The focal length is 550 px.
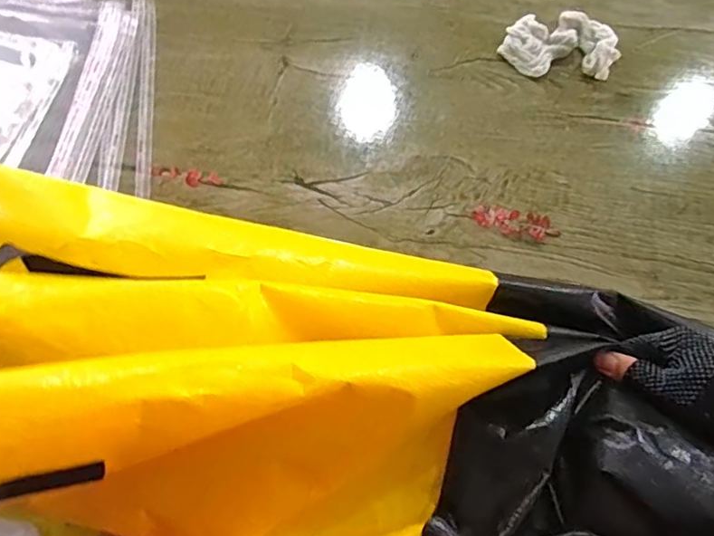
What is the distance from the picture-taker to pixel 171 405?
0.893ft

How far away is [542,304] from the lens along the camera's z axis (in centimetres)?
41.1

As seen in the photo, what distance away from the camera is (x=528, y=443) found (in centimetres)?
37.6

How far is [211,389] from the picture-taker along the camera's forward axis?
0.276 m

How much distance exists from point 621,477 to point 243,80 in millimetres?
455

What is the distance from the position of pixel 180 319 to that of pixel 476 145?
31.9cm

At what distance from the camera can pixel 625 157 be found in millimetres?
505

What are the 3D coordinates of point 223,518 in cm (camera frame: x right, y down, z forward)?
(-8.6, 16.0, 35.3)

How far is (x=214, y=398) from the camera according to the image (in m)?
0.277

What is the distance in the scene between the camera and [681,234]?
1.569ft

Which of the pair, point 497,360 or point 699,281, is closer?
point 497,360

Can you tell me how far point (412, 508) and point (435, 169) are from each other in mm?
280

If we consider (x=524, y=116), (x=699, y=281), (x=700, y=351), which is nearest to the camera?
(x=700, y=351)

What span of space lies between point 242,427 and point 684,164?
0.451 meters

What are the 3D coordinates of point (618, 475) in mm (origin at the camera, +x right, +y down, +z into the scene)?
(171, 136, 362)

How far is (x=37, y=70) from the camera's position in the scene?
1.707 feet

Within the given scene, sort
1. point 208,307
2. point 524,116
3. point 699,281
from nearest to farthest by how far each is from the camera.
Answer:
point 208,307 < point 699,281 < point 524,116

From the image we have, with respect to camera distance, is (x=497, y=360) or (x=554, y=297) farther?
(x=554, y=297)

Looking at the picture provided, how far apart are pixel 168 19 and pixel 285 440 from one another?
441mm

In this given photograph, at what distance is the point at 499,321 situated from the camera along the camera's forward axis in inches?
15.35

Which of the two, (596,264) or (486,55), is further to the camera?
(486,55)

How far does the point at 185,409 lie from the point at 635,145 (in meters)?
0.456

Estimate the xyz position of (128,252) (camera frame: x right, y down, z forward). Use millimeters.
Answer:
(-164, -11, 393)
